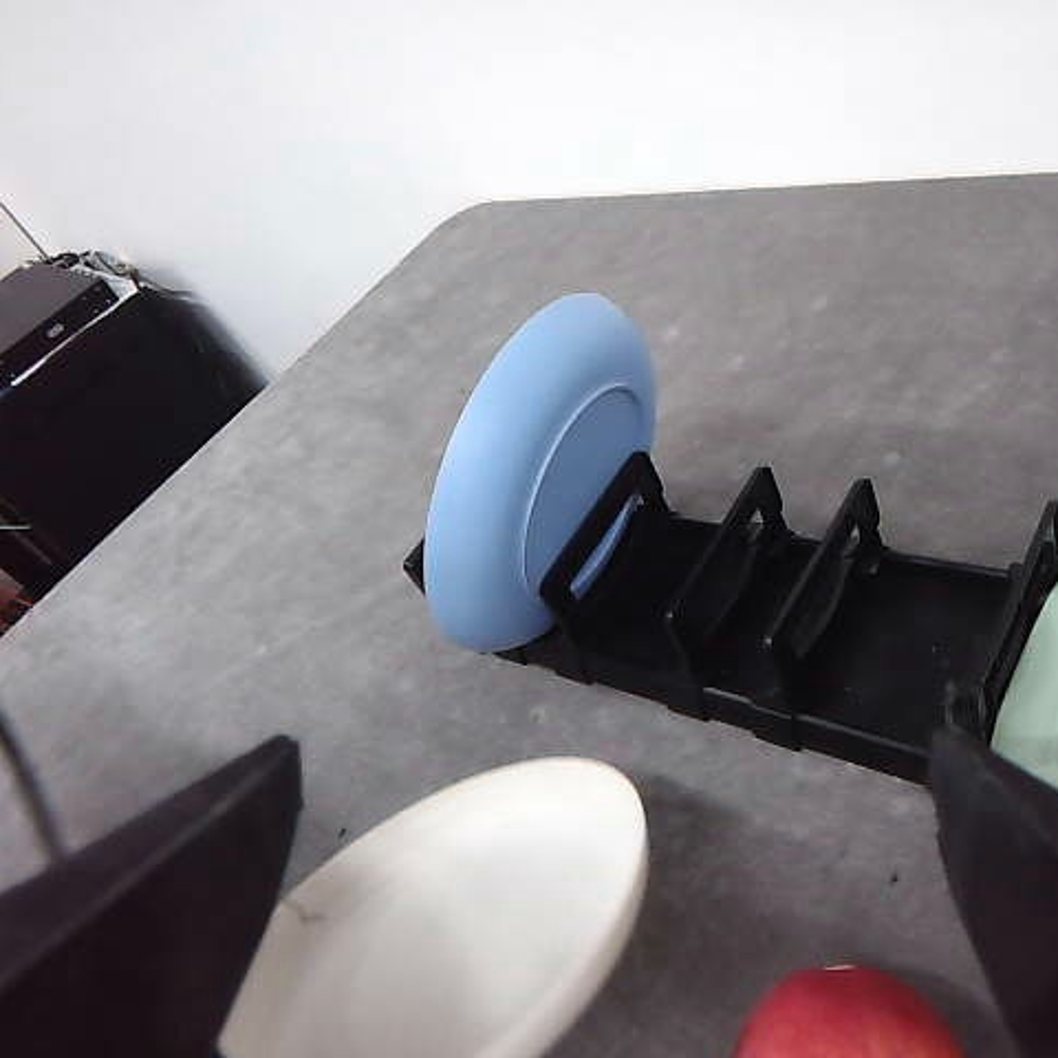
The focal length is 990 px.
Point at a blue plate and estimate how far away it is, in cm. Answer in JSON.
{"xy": [560, 408], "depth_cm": 46.7}
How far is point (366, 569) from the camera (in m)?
0.713
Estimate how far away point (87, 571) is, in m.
0.869
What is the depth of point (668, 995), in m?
0.419
